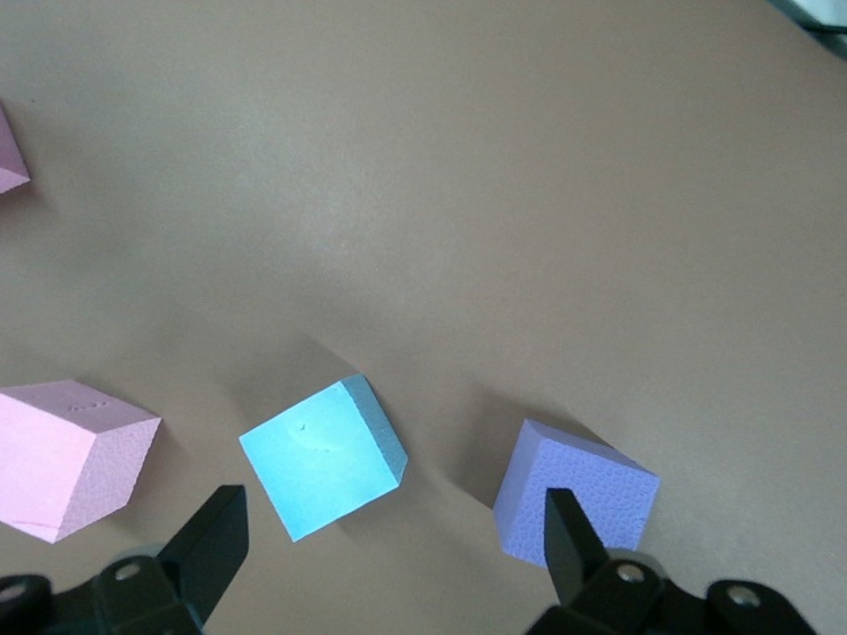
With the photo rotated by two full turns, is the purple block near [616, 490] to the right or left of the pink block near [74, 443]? right
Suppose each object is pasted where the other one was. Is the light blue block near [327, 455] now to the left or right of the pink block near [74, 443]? left
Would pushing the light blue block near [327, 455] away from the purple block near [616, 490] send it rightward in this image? no
